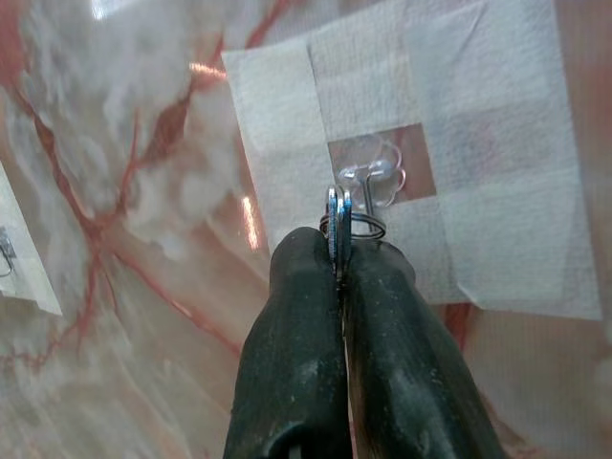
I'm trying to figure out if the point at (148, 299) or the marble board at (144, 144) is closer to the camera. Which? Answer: Looks like the marble board at (144, 144).
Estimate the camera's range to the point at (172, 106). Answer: Close to 159 mm.
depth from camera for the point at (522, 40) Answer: Somewhere near 95 mm.
